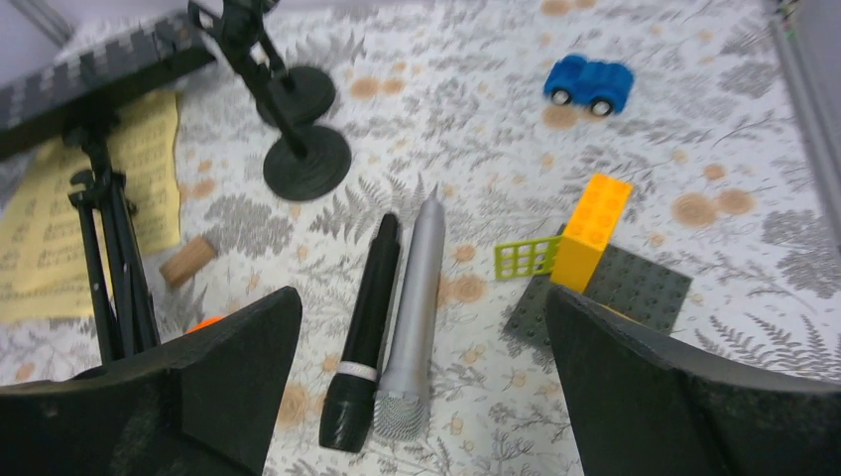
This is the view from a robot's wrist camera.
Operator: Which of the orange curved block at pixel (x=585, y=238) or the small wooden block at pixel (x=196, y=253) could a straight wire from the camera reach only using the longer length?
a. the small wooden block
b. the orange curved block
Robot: a
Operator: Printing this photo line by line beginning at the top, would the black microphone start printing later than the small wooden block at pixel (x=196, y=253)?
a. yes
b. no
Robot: a
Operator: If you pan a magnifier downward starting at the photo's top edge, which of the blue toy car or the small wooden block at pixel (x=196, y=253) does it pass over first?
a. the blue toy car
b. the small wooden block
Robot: a
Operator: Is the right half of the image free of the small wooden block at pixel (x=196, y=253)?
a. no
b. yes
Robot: b
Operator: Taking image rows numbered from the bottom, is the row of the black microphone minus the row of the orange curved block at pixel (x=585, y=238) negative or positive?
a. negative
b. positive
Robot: a
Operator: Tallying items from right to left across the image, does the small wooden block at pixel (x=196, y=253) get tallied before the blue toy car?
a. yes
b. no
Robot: b
